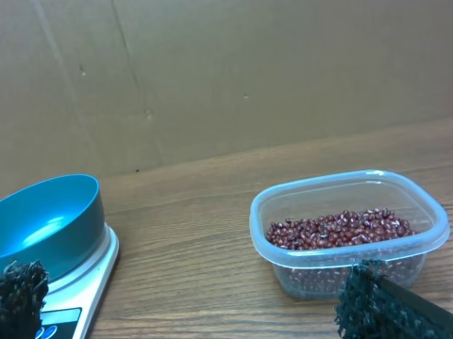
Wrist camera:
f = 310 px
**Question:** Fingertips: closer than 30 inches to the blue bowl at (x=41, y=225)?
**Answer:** Yep

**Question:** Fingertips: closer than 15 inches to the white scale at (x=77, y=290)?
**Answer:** Yep

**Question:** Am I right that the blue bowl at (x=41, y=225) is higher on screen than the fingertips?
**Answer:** Yep

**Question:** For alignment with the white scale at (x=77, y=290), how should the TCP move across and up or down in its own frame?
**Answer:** 5.3 inches to the left, 7.6 inches down

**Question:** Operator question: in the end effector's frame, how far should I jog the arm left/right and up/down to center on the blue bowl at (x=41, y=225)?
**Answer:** 8.7 inches to the left, 7.2 inches down

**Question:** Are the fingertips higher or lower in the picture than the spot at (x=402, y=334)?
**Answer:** Higher

